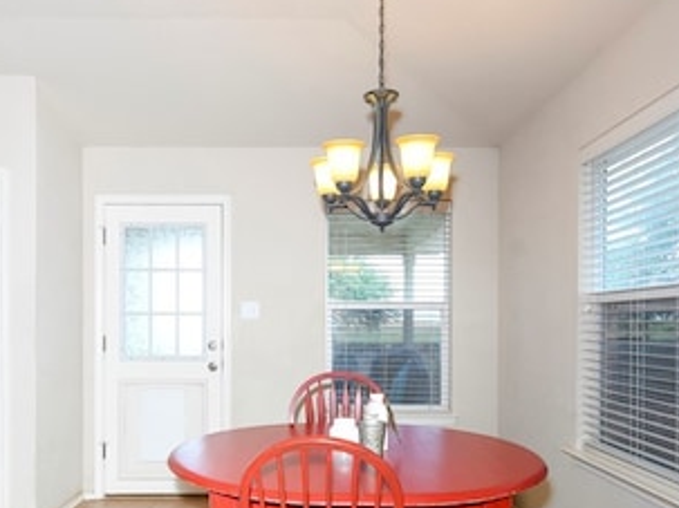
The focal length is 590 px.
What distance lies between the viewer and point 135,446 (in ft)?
13.2

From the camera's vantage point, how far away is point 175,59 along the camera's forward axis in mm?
3267

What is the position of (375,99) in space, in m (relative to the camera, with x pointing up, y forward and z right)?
(0.54, 2.25, 0.13)

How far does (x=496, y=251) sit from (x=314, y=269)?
1.29 metres

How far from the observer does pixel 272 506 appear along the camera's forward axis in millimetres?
1581

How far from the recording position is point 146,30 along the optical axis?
3048 mm

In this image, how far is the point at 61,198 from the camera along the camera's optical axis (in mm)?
3837

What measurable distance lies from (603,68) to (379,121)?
1234 millimetres

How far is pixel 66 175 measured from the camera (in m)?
3.93

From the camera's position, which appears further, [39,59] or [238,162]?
[238,162]

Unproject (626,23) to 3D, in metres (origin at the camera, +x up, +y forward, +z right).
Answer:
(0.92, 2.59, 1.18)

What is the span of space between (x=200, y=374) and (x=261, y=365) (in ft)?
1.42

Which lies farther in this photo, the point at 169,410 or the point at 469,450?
the point at 169,410

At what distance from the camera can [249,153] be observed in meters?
4.29

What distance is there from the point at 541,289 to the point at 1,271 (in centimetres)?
303

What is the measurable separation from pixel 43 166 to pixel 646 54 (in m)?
3.14

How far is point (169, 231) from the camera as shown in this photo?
4238 mm

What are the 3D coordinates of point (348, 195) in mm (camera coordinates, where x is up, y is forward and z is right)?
(201, 2250, 34)

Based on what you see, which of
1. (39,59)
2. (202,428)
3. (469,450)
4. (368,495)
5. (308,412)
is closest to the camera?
(368,495)

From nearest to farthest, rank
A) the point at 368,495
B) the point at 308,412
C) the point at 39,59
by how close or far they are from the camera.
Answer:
the point at 368,495
the point at 308,412
the point at 39,59

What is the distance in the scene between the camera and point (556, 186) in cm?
325

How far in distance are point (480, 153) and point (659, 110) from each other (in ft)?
6.54

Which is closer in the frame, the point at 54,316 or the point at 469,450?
the point at 469,450
